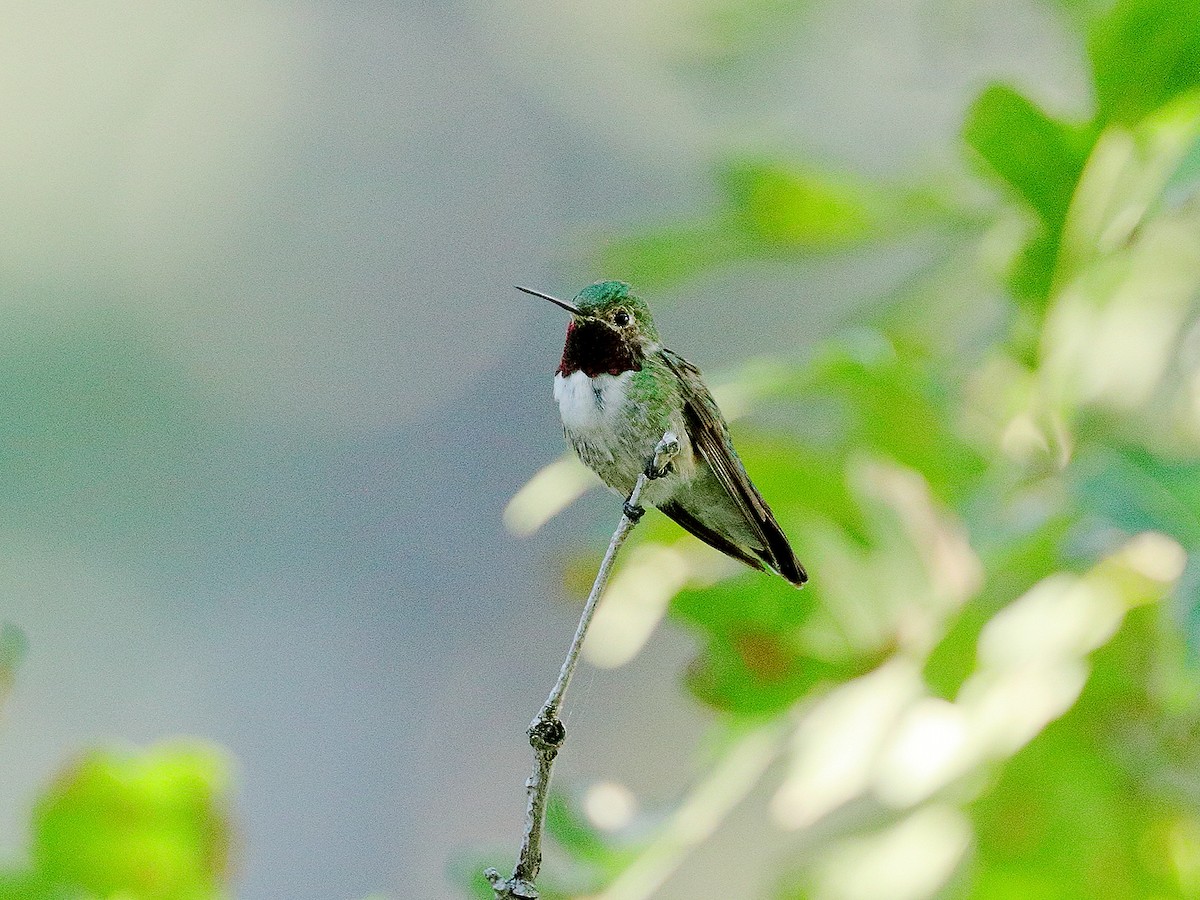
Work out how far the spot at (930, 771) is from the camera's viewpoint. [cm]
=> About 44.9 cm.
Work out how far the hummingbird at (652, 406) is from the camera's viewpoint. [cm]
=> About 38.5 cm.
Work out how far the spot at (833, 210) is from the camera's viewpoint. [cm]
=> About 53.5 cm.
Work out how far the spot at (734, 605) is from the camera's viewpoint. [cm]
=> About 46.3 cm.
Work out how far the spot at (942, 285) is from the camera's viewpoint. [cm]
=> About 57.3 cm.
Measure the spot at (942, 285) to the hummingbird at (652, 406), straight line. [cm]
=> I get 21.4 cm.
